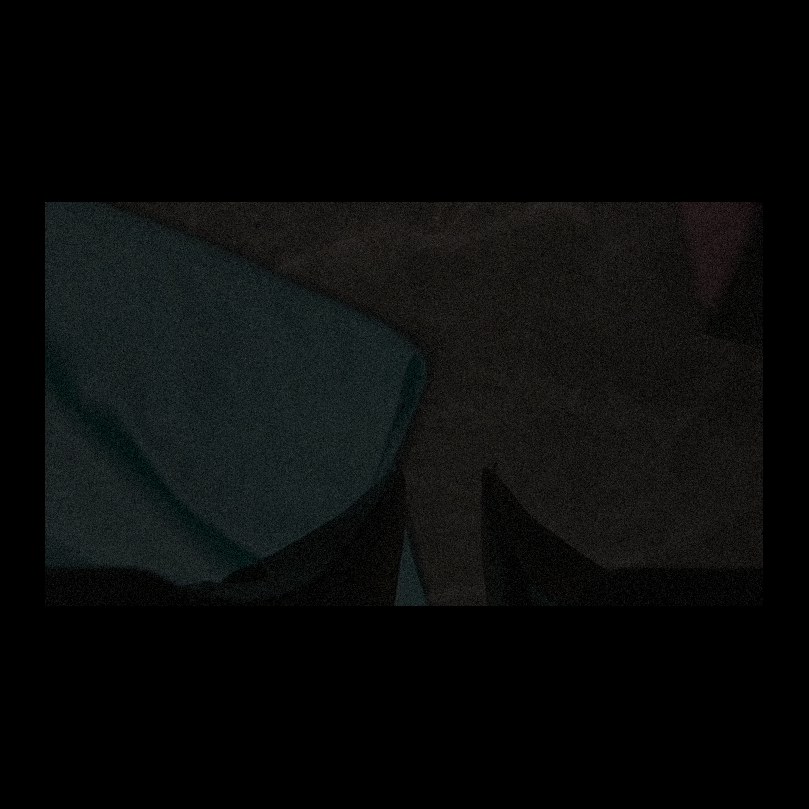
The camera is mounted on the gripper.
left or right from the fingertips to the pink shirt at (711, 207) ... right
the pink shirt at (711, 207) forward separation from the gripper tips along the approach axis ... 8.2 cm
